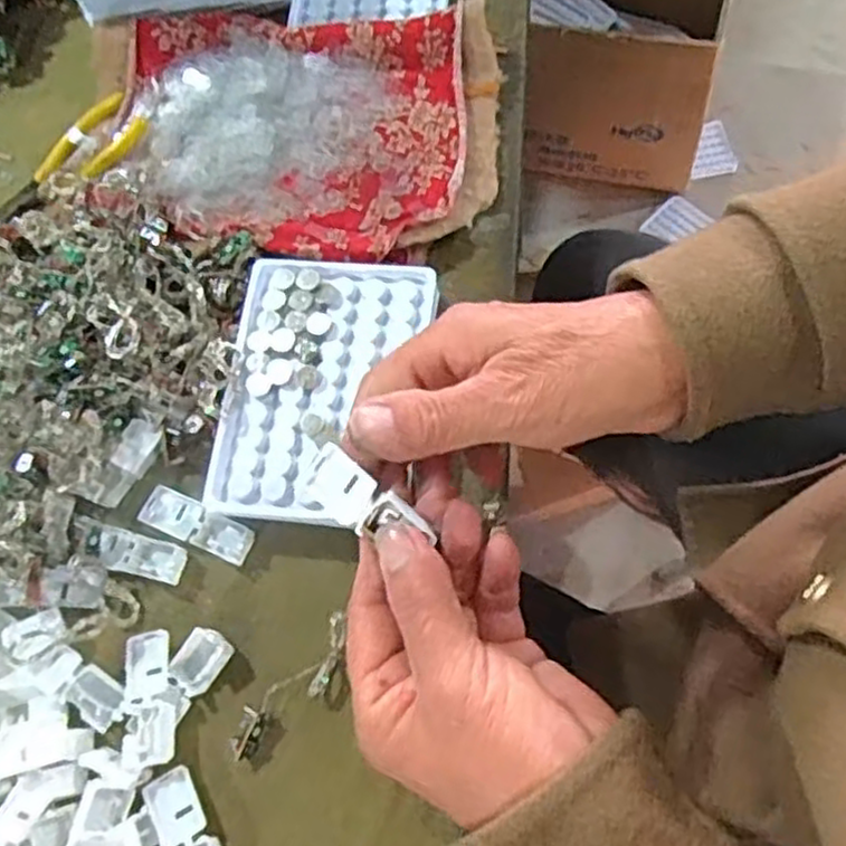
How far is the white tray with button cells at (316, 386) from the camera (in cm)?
38.3
